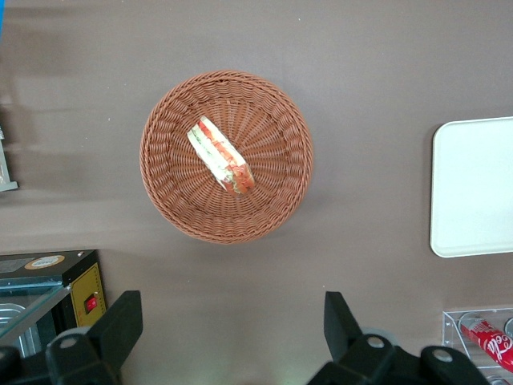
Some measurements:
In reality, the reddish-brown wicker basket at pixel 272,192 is 292 mm wide.
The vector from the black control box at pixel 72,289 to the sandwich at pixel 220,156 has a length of 337 mm.
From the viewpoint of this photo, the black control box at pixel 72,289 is 516 mm away.
